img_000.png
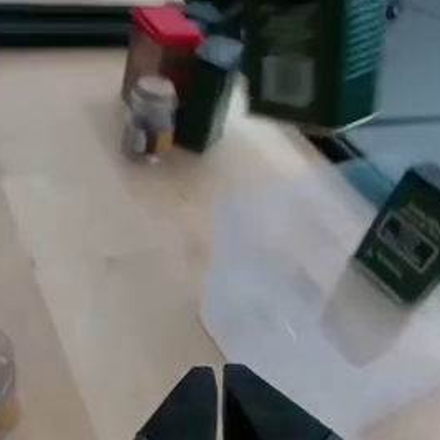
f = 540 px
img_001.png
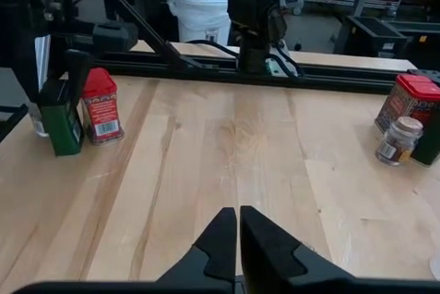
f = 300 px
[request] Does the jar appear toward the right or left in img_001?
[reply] Right
